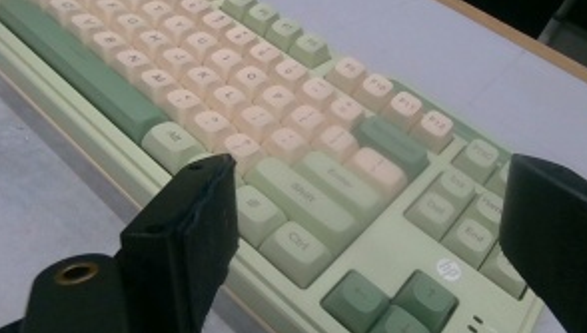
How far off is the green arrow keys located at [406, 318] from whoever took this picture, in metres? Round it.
0.15 metres
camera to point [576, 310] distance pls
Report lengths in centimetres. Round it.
7 centimetres
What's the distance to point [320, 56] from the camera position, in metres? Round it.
0.25 metres
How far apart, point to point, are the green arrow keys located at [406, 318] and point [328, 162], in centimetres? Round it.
7 centimetres
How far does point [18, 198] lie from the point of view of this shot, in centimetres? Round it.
19 centimetres
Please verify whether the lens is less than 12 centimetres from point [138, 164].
no
